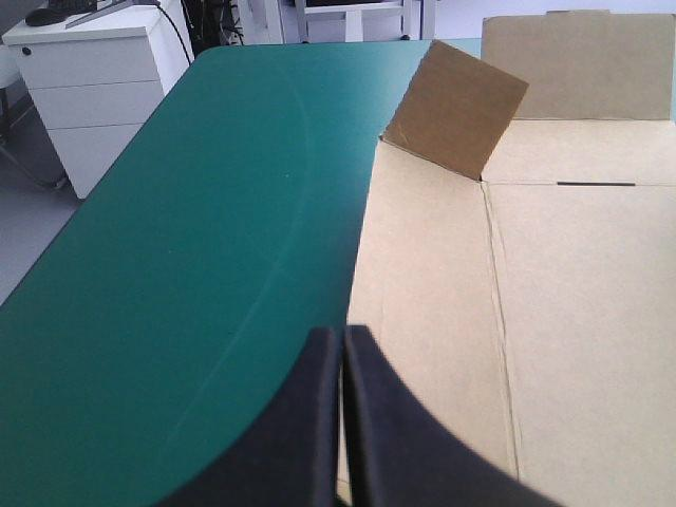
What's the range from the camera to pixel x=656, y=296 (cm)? Approximately 34.5 cm.
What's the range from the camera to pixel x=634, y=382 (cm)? Approximately 29.8 cm.
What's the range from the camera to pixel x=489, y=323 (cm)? Approximately 33.6 cm.
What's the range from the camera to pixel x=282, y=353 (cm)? Approximately 33.1 cm.
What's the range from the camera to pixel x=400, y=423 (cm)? Approximately 7.7 cm.
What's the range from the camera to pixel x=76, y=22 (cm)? Approximately 156.5 cm.
